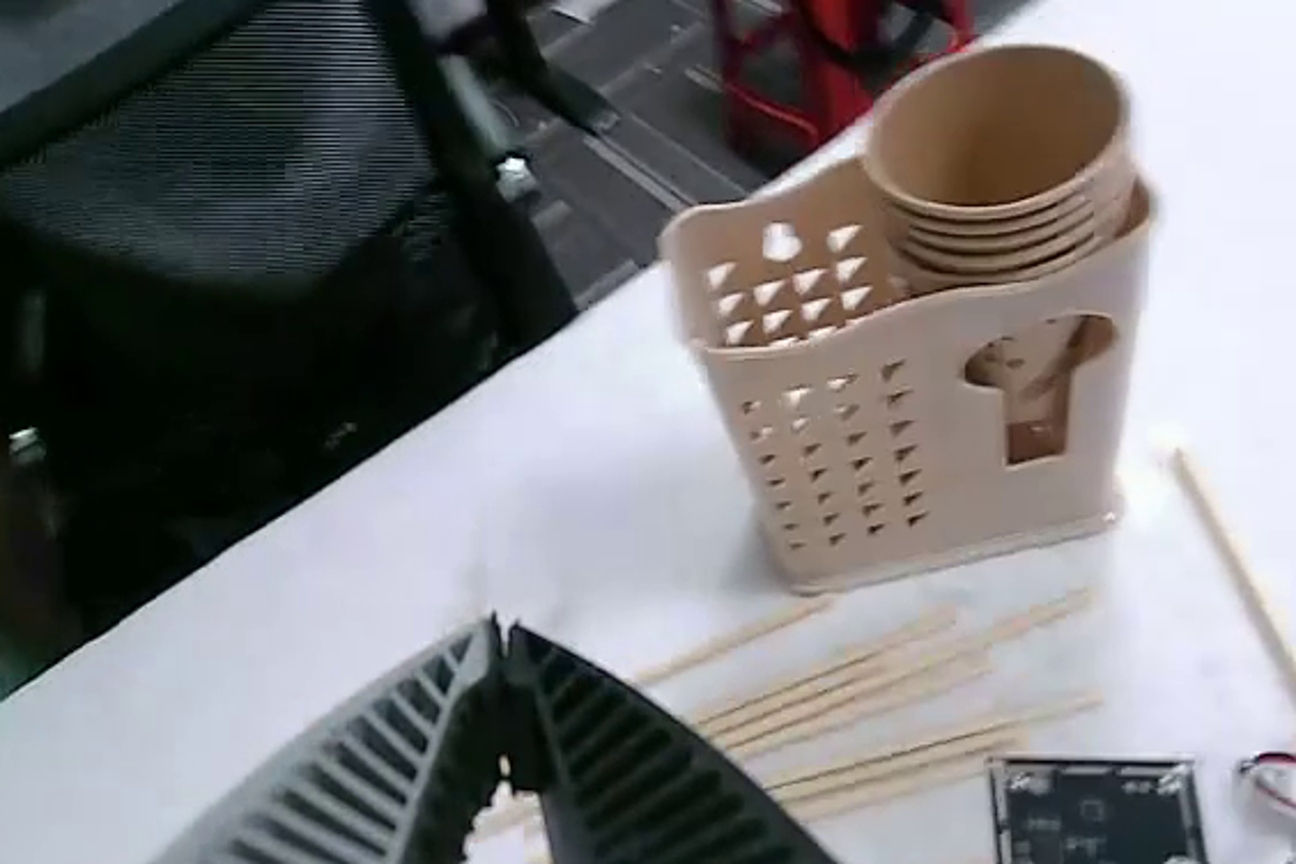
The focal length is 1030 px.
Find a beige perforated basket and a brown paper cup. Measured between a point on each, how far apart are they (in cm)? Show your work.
Beige perforated basket: pixel (885, 467), depth ≈ 37.8 cm
Brown paper cup: pixel (991, 134), depth ≈ 34.5 cm
Offset across the image ≈ 11.3 cm
Depth offset = 37.8 − 34.5 = 3.3 cm
Total distance = √(offset across the image² + depth offset²) = √(11.3² + 3.3²) = 11.8 cm
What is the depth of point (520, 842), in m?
0.423
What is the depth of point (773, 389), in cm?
33.8
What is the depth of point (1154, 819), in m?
0.354
